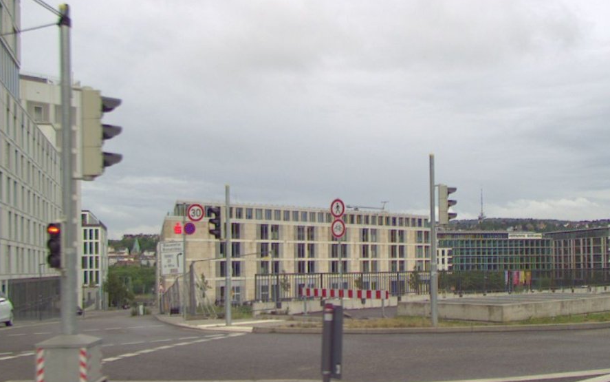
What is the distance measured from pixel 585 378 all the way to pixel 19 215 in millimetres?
63566

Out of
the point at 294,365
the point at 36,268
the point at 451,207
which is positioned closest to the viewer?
the point at 294,365

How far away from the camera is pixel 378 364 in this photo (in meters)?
9.86

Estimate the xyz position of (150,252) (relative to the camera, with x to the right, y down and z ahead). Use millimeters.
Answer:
(-7536, 2902, 33051)

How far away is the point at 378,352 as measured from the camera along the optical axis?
37.0ft

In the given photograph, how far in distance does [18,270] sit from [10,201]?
6985 millimetres

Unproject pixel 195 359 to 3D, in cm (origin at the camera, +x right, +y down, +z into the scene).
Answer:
(-180, 267, 1103)

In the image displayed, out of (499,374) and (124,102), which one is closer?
(124,102)

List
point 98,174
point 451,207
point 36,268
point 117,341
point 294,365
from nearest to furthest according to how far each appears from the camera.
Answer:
point 98,174
point 294,365
point 117,341
point 451,207
point 36,268

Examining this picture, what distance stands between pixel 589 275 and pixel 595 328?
23091 millimetres

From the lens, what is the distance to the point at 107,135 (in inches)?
294

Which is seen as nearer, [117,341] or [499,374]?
[499,374]

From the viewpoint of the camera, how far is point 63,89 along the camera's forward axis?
734cm

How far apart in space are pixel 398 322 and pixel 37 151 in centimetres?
6807

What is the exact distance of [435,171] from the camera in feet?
53.7

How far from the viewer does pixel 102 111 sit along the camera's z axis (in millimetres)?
7464

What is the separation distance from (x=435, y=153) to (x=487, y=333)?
435 cm

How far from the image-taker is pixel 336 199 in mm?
21878

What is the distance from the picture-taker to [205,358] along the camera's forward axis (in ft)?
37.1

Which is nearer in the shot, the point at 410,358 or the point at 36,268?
the point at 410,358

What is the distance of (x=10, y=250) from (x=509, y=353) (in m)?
56.8

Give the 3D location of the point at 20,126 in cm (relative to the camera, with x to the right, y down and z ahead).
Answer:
(-2767, -586, 6712)

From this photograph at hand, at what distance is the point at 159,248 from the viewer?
109 feet
